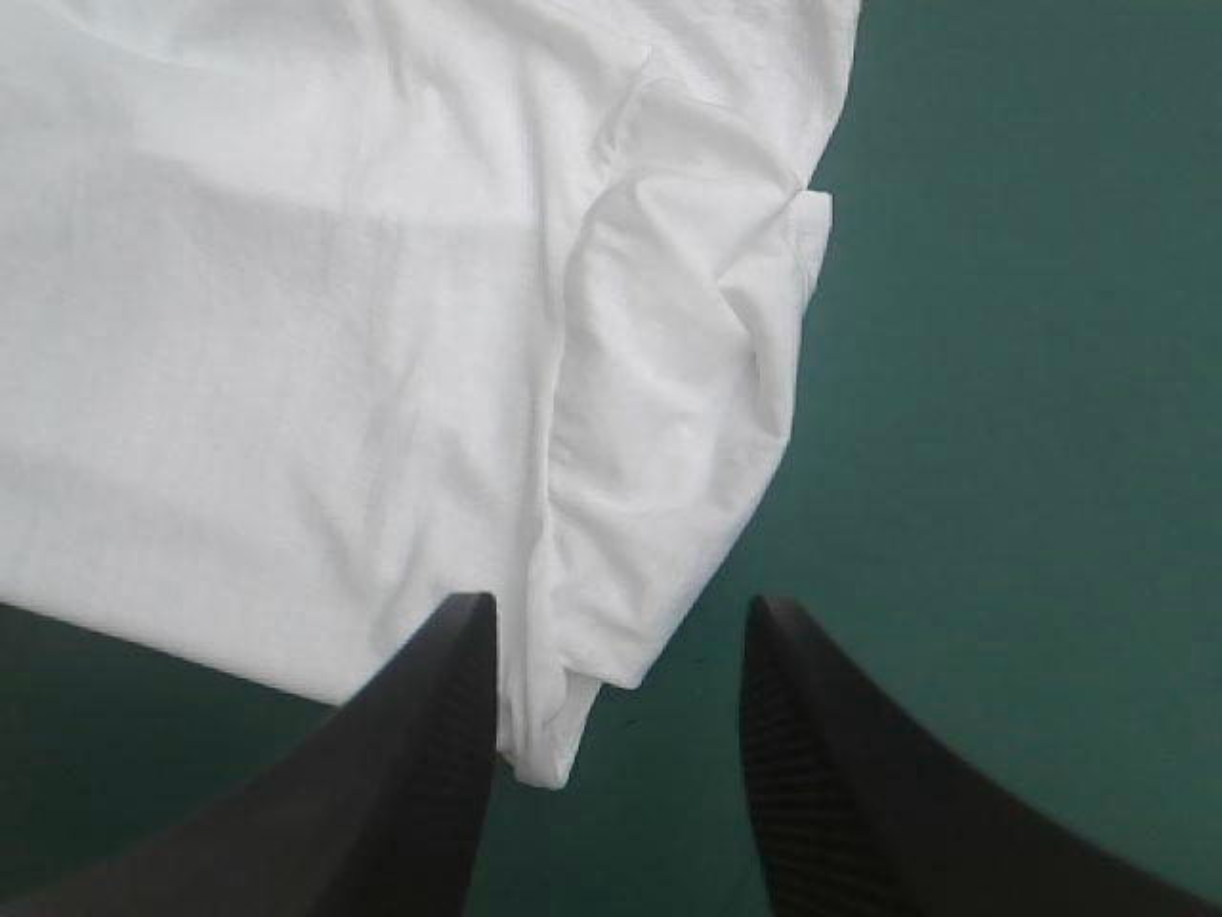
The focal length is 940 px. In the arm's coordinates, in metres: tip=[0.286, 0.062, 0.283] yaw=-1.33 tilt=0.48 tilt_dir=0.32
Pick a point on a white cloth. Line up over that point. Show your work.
White cloth: pixel (401, 300)
Going straight down, the gripper lands at: (633, 581)
Offset right in the picture ≈ -0.085 m
Offset up in the picture ≈ 0.095 m
Picture right, in the arm's axes = (cos(yaw), sin(yaw)) = (cos(-1.33), sin(-1.33)) = (0.238, -0.971)
Picture up, in the arm's axes = (-sin(yaw), cos(yaw)) = (0.971, 0.238)
Move = offset right × picture right + offset up × picture up = -0.085 × (0.238, -0.971) + 0.095 × (0.971, 0.238) = (0.072, 0.105) m
Target = tip + move = (0.286, 0.062) + (0.072, 0.105) = (0.358, 0.167) m
Distance to move = √(0.072² + 0.105²) = 0.127 m
Lined up before the move (within 0.02 m)? 0.127 ≥ 0.02, so no
